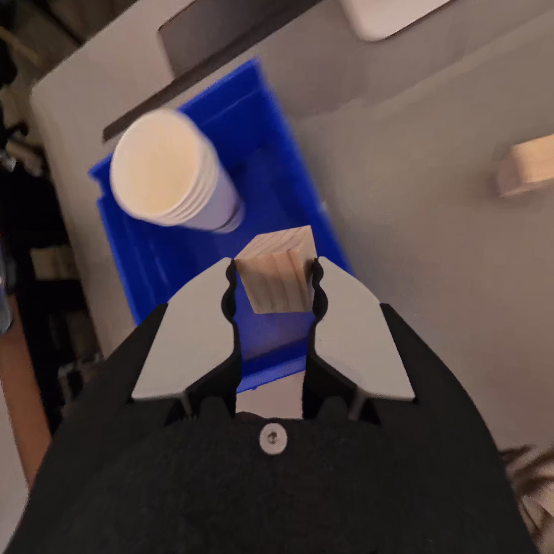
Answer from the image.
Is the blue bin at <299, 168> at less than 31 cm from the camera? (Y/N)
Y.
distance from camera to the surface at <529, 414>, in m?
It's roughly 0.243 m from the lens.
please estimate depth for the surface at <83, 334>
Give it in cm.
Close to 129.9 cm.
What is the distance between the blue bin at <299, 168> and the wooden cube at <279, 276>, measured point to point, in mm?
About 123 mm, straight-line.
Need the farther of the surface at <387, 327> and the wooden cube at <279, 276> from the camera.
The wooden cube at <279, 276> lies farther out.
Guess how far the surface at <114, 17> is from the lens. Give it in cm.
Somewhere near 130.3 cm.
